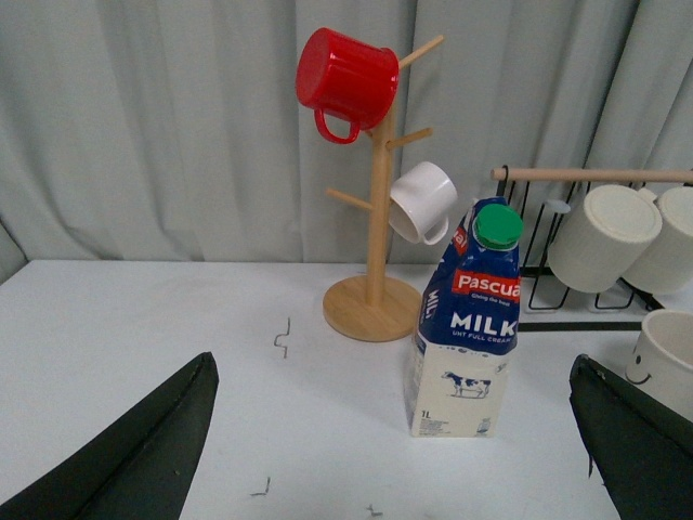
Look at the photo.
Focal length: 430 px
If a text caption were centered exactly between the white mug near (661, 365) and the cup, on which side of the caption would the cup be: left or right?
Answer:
Left.
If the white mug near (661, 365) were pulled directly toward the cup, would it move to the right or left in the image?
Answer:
Left.
